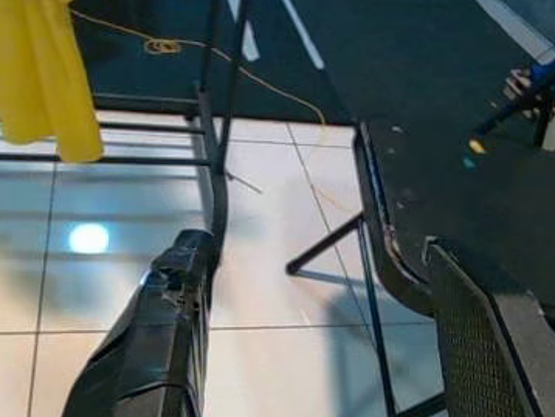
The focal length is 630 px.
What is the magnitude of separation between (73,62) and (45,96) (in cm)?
8.5

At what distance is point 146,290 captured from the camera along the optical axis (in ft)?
0.284

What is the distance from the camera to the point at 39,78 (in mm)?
919

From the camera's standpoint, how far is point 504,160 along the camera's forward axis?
908 mm

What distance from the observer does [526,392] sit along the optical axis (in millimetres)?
72

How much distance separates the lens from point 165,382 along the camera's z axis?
0.235 ft

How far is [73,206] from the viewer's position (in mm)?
1183

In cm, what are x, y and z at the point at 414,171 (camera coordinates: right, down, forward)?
(18.6, -5.1, 84.6)

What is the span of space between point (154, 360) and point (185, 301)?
0.45 inches

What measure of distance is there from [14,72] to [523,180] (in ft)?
2.496

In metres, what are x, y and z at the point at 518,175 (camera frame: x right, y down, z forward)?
(0.341, -0.047, 0.887)

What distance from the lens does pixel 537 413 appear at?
0.228ft

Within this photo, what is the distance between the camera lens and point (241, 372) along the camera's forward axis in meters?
0.992

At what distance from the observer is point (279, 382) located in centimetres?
99.4

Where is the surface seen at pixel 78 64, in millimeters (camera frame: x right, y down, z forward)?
(-287, -209, 882)

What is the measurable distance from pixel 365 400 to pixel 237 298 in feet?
0.893
